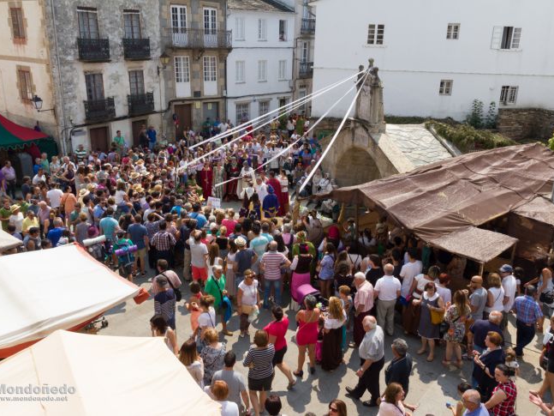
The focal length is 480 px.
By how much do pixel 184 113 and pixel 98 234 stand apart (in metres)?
17.7

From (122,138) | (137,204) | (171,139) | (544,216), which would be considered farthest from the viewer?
(171,139)

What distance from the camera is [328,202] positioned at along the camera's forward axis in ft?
48.0

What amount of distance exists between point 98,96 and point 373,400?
19.3 meters

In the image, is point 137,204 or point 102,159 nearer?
point 137,204

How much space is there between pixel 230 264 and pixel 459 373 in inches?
174

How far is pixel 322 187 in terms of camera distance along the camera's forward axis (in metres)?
16.3

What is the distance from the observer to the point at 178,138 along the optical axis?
27012 mm

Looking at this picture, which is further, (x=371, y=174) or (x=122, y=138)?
(x=122, y=138)

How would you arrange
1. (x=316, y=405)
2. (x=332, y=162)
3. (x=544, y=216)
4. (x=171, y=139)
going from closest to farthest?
(x=316, y=405) < (x=544, y=216) < (x=332, y=162) < (x=171, y=139)

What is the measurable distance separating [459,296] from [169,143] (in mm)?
20603

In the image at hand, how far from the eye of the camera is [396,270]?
909cm

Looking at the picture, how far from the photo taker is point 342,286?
7688mm

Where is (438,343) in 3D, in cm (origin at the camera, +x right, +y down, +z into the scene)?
(286, 240, 851)

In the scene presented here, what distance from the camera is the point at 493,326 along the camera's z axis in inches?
277

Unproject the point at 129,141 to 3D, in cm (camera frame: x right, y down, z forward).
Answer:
(-743, -337, 2384)

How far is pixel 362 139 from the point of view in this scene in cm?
1557

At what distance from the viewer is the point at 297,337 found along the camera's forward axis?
7.32 meters

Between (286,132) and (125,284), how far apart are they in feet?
72.7

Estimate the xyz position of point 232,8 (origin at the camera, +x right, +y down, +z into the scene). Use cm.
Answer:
(-264, -1181, 2815)

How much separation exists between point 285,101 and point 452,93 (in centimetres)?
1304

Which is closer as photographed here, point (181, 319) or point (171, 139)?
point (181, 319)

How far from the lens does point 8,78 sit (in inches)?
864
